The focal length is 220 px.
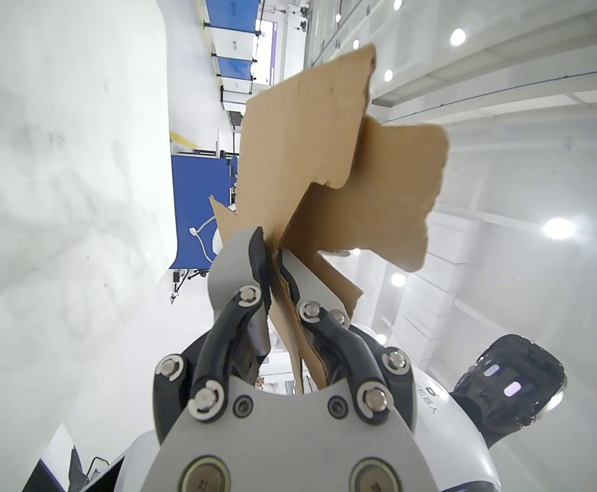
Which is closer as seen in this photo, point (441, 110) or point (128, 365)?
point (128, 365)

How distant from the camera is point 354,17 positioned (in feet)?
15.192

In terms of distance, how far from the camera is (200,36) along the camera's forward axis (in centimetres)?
357.7

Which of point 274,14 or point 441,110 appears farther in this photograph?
point 274,14

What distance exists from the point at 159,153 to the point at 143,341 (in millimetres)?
2048

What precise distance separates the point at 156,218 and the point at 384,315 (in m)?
6.197

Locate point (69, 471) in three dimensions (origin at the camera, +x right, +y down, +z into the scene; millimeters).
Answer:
(-641, 635, 540)

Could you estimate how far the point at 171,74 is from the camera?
8.079 feet

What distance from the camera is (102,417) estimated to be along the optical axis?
4.200 feet

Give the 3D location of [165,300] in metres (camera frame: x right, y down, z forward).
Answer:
(-1.436, 0.553, 2.525)

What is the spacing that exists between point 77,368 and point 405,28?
6.454m

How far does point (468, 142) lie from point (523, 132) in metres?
0.963

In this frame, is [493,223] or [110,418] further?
[493,223]

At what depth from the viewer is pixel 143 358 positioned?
6.313ft

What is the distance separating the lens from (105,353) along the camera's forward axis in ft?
0.986

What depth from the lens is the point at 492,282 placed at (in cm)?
384.5

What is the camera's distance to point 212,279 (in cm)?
9.8
